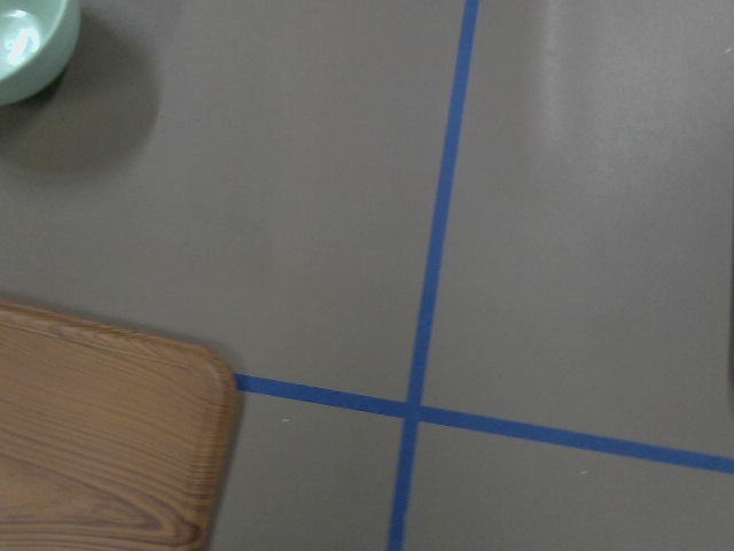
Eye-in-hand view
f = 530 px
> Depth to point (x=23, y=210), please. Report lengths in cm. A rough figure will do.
Roughly 35 centimetres from the viewpoint.
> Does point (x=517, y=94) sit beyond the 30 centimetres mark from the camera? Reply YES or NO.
YES.
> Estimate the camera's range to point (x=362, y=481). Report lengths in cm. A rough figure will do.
Its depth is about 33 centimetres.
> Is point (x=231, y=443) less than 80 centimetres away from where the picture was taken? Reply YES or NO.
YES.
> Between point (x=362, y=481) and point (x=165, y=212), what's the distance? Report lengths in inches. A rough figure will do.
It's about 9 inches.
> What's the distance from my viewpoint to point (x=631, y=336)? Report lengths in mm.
I'd say 355 millimetres.
